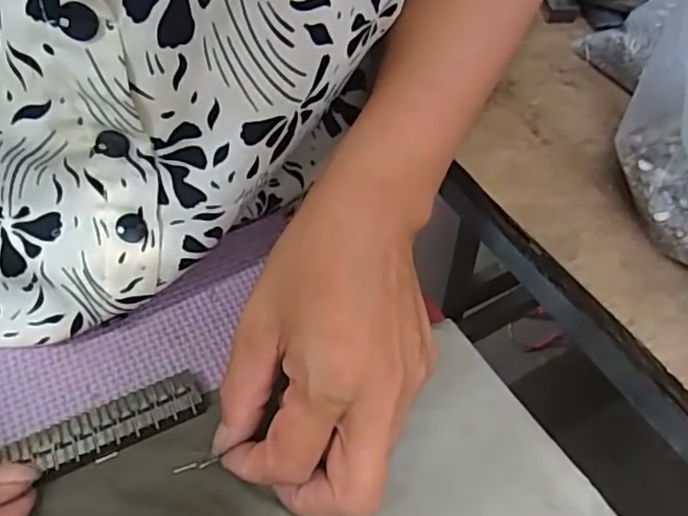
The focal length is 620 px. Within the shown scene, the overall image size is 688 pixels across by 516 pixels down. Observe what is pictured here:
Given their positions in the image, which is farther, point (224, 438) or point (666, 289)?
point (666, 289)

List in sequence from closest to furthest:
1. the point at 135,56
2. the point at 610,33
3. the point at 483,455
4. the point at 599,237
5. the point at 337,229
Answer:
the point at 135,56
the point at 337,229
the point at 483,455
the point at 599,237
the point at 610,33

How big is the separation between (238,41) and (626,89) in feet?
0.81

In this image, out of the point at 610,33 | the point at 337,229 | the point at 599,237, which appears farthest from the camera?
the point at 610,33

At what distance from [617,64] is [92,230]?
0.979 ft

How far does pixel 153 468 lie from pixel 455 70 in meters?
0.21

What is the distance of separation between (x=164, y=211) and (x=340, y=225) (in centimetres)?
7.5

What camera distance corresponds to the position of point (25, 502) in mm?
224

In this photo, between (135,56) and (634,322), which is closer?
(135,56)

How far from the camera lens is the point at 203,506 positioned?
0.24m

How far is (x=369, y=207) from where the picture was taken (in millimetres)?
242

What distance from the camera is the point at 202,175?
9.64 inches

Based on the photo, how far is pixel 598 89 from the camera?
36.8 cm

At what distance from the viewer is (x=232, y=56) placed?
0.21 metres

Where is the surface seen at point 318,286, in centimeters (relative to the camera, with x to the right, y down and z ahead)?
(-0.9, 1.0, 21.7)

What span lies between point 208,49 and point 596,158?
220 millimetres

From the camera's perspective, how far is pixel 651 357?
0.876ft

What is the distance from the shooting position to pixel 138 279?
260 millimetres

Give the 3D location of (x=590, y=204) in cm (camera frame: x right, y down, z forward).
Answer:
(12.2, -2.7, 31.4)

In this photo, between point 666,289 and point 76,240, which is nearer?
point 76,240

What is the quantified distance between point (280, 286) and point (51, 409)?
0.398 ft

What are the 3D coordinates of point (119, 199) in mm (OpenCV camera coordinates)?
(-92, -24, 251)

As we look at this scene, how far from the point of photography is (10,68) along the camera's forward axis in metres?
0.20
